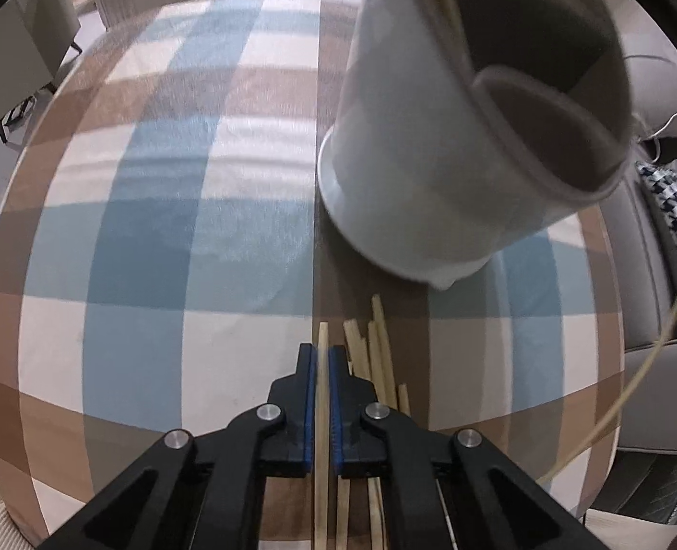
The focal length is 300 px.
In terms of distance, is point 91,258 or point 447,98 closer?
point 447,98

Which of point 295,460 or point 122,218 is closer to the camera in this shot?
point 295,460

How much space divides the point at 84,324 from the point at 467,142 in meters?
0.199

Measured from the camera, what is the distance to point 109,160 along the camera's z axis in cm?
14.7

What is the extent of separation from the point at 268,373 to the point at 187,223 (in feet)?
0.309

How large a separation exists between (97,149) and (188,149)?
0.080 m

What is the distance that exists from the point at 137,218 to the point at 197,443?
140 mm

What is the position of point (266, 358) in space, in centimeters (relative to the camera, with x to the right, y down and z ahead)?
(-3.6, 4.2, 14.2)

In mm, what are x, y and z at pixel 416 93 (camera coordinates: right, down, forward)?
(22, -49, 67)

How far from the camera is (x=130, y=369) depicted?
12.4 centimetres

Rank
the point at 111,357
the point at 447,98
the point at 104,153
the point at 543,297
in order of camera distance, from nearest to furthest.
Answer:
the point at 447,98
the point at 111,357
the point at 104,153
the point at 543,297

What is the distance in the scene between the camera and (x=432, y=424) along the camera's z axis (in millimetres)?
151

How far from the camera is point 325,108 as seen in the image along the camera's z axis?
7.50 inches

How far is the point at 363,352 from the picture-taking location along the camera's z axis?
0.490 ft

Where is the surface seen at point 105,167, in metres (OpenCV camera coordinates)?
(-0.158, -0.076, 0.146)

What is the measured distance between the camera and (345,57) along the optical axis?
0.214 metres

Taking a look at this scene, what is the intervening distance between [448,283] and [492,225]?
0.069m

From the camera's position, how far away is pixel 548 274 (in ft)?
0.653

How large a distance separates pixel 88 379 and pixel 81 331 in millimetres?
28

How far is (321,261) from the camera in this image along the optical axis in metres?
0.161

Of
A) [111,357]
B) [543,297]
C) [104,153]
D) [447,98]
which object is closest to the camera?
[447,98]

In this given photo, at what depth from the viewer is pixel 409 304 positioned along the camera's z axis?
165 mm

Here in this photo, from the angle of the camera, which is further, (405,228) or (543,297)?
(543,297)
